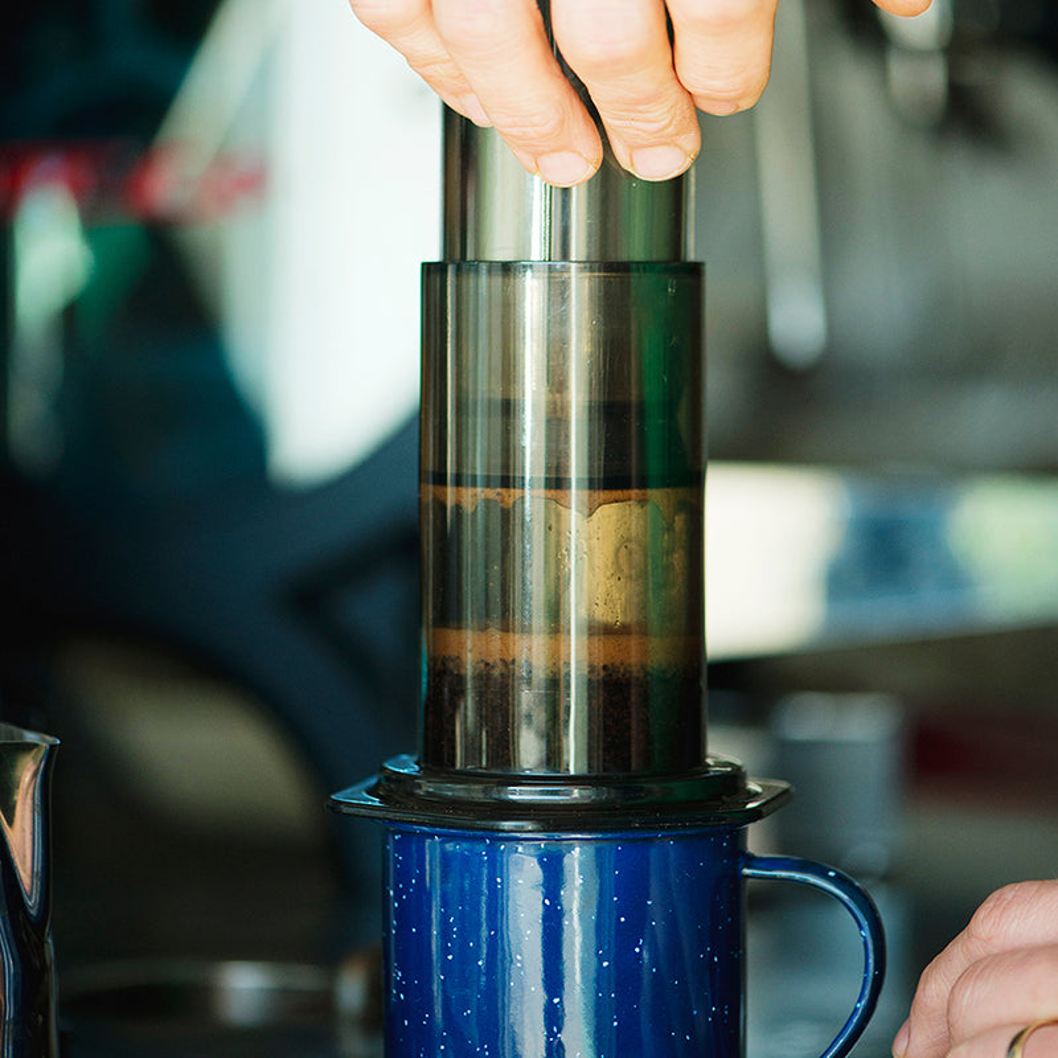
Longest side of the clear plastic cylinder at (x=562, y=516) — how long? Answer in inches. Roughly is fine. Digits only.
5
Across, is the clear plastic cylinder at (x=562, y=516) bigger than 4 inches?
Nope
